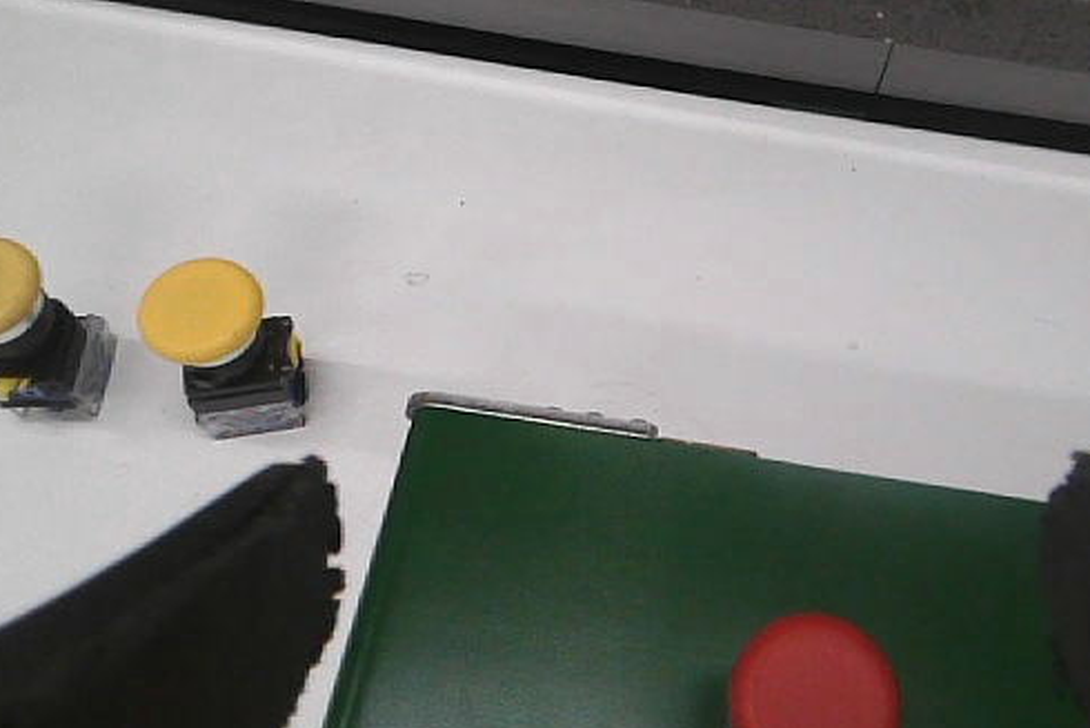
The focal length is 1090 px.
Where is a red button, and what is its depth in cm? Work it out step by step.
Pixel: (813, 682)
Opposite edges: (732, 704), (899, 704)
Size in the image = 899 − 732 = 167 px
Real size ≈ 3.7 cm
Distance from the camera = focal length × real size ÷ size in the image = 1090 × 3.7 ÷ 167 = 24.1 cm
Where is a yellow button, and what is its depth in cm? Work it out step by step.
Pixel: (199, 315)
Opposite edges: (201, 259), (201, 364)
Size in the image = 364 − 259 = 105 px
Real size ≈ 3.5 cm
Distance from the camera = focal length × real size ÷ size in the image = 1090 × 3.5 ÷ 105 = 36.3 cm
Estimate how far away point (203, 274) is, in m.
0.36
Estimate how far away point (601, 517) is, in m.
0.33
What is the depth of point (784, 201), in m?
0.48
